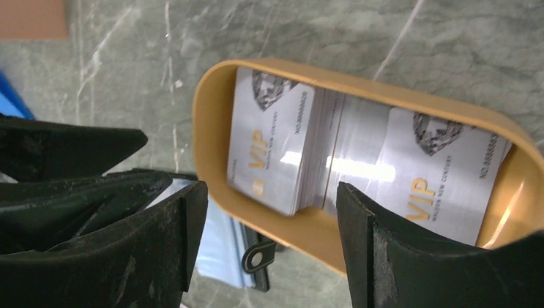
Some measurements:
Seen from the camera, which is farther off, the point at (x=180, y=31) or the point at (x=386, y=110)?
The point at (x=180, y=31) is deeper.

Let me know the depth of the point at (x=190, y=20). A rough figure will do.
Looks like 24 centimetres.

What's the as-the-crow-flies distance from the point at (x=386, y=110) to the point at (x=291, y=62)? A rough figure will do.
Approximately 6 centimetres.

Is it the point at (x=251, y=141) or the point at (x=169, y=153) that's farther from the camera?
It would be the point at (x=169, y=153).

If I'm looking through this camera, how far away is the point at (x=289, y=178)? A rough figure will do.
I'd estimate 20 centimetres.

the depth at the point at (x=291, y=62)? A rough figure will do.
I'd say 19 centimetres.

